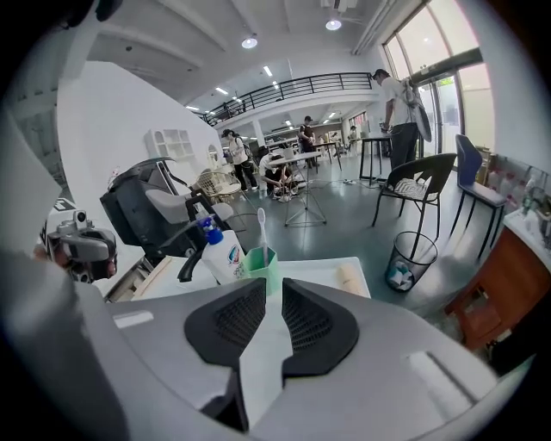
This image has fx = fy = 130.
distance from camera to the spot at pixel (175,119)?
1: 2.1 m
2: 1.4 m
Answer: 1
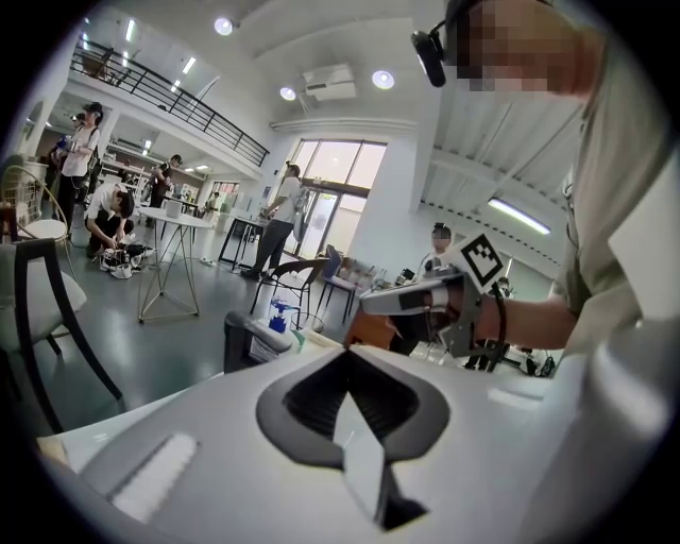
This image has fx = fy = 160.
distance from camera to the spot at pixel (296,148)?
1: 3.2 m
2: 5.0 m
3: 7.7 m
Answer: 2
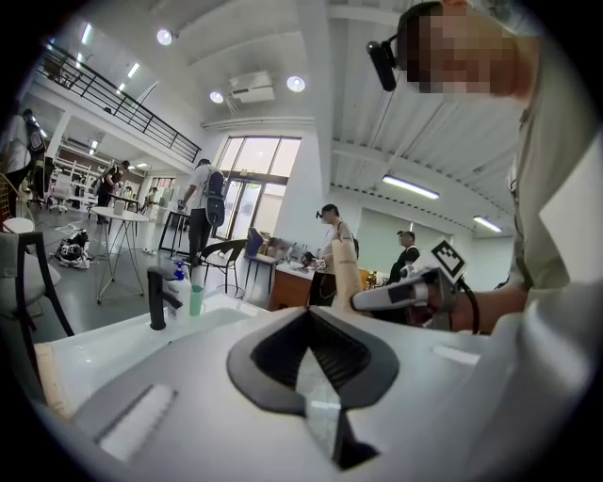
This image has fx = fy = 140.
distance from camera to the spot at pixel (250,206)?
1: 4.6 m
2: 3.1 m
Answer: 1
